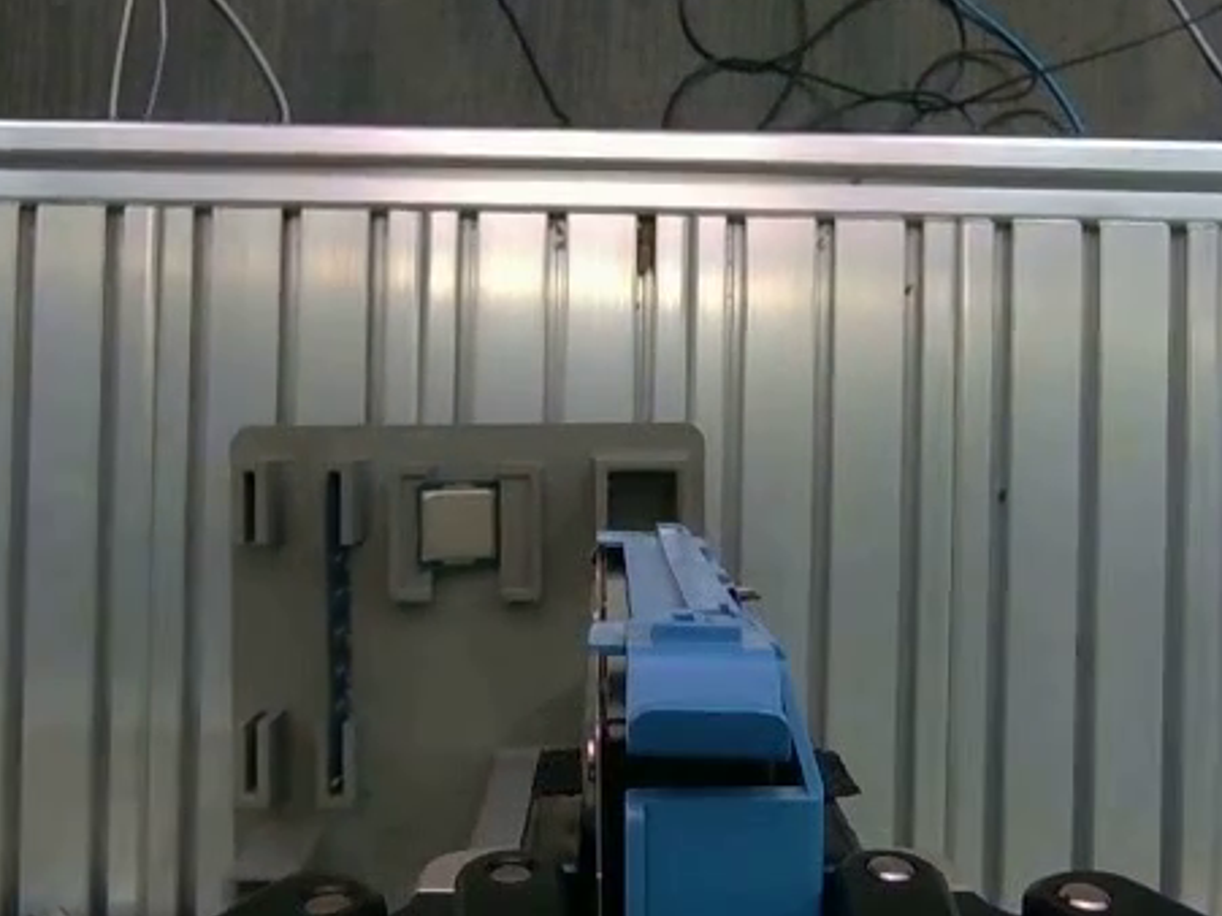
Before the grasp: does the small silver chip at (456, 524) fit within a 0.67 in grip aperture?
No.
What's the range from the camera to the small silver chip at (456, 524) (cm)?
46 cm.
